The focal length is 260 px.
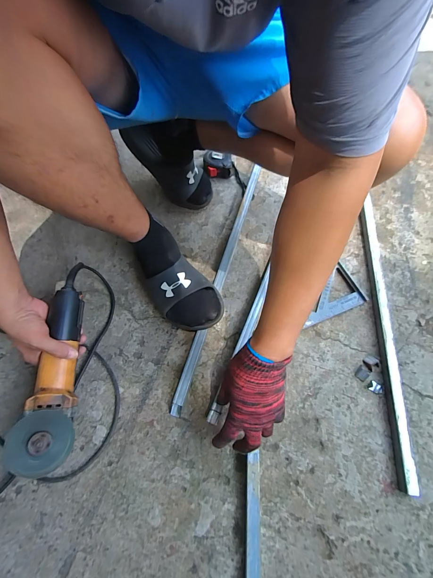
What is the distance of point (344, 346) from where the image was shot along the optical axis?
0.53 metres

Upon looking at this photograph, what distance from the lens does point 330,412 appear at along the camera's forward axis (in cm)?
47.0

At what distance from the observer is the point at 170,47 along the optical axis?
13.18 inches

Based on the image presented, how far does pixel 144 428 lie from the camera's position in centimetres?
45.9

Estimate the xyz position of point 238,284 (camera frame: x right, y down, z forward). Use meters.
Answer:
(0.049, -0.009, 0.585)

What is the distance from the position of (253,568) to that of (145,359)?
1.129 ft

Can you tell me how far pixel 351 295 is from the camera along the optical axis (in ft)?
1.85

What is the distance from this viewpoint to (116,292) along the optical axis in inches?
22.61

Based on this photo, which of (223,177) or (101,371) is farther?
(223,177)

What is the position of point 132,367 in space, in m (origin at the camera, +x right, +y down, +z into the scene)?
(-0.161, 0.149, 0.506)

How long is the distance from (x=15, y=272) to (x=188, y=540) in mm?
479

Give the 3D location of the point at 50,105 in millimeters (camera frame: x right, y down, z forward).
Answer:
(-130, -144, 207)

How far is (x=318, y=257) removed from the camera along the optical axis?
0.953 feet

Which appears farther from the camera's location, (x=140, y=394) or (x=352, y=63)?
(x=140, y=394)

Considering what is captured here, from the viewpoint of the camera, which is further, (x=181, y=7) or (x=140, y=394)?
(x=140, y=394)

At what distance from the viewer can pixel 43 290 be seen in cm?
56.7

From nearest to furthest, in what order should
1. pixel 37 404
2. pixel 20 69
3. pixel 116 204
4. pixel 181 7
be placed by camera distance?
pixel 20 69 < pixel 181 7 < pixel 116 204 < pixel 37 404

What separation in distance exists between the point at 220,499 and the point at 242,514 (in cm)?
3.9

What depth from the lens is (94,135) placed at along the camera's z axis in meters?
0.26

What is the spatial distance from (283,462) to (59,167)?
0.51 meters

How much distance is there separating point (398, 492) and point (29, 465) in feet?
1.80

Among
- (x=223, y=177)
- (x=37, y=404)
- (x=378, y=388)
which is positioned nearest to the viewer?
(x=37, y=404)

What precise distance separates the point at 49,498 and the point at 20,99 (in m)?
0.53
